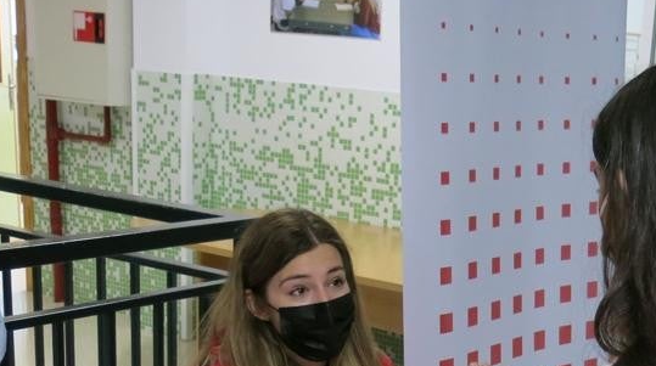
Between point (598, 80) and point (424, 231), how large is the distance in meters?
0.71

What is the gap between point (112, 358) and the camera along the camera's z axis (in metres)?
2.49

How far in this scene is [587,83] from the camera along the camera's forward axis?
2194 millimetres

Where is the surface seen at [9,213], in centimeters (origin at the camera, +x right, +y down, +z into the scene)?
(-215, 23, 717)

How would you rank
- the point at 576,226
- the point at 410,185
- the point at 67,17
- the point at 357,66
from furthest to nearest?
the point at 67,17, the point at 357,66, the point at 576,226, the point at 410,185

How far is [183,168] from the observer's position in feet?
17.8

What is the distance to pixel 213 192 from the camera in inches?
214

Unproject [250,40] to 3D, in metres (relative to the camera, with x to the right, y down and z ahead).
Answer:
(-0.38, -0.72, 5.18)

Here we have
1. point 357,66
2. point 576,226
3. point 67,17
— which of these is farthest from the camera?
point 67,17

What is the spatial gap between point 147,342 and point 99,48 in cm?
161

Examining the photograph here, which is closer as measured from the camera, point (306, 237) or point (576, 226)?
point (306, 237)

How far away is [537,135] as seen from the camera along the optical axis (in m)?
2.05

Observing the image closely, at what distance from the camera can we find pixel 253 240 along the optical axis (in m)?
1.80

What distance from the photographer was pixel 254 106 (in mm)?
5172

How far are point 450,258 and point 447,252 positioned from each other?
20 millimetres

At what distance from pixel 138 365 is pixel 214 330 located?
134cm

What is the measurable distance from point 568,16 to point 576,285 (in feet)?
2.03

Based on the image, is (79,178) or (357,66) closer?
(357,66)

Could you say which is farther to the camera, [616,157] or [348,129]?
[348,129]

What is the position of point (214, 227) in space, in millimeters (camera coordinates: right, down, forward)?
(-268, 112, 2441)

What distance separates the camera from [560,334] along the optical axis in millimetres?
2216

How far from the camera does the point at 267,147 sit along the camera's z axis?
5158mm

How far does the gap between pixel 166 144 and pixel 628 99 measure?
4676 millimetres
